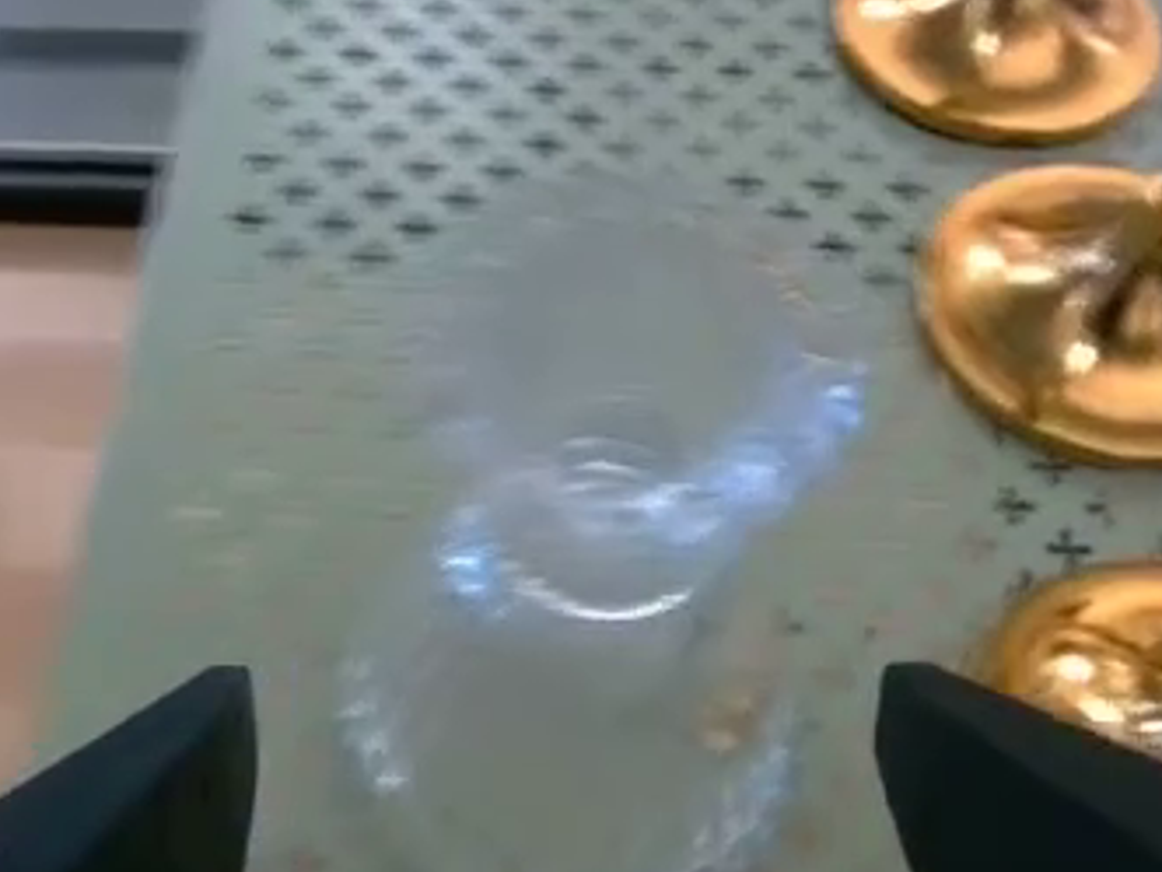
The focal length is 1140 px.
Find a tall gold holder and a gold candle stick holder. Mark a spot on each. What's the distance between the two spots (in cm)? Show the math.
Tall gold holder: at (1111, 313), depth ≈ 19.5 cm
Gold candle stick holder: at (995, 19), depth ≈ 23.3 cm
Gap across the image ≈ 6.8 cm
Depth gap = 23.3 - 19.5 = 3.8 cm
Total distance = √(gap across the image² + depth gap²) = √(6.8² + 3.8²) = 7.8 cm
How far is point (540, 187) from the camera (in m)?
0.225
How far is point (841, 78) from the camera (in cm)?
24.1
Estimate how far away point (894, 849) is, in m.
0.164
